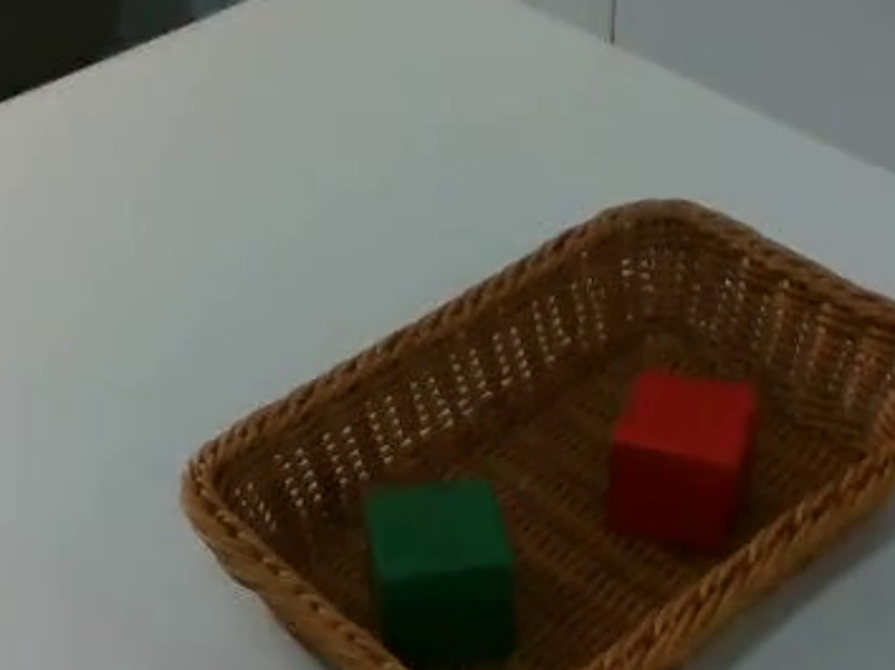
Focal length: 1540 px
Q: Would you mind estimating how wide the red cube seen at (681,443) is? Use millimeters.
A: 51 millimeters.
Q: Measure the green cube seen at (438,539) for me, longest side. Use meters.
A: 0.069 meters.
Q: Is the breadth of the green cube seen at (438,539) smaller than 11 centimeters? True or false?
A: True.
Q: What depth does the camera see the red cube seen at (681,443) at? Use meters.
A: 0.596 meters.
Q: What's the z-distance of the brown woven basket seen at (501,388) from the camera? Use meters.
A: 0.685 meters.
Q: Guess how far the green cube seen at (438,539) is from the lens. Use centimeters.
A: 56.2 centimeters.
